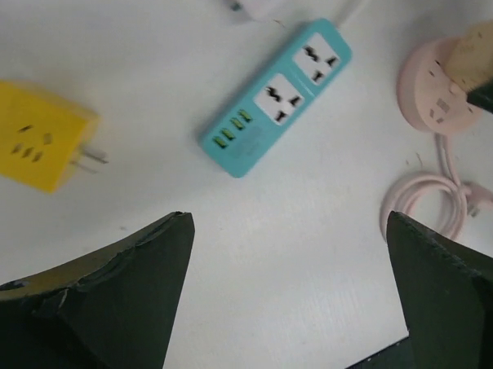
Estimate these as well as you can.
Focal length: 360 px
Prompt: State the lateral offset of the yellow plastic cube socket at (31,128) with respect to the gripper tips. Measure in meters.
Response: Left 0.169 meters.

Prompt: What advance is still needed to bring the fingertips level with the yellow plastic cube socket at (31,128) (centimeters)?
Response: 9.2 centimeters.

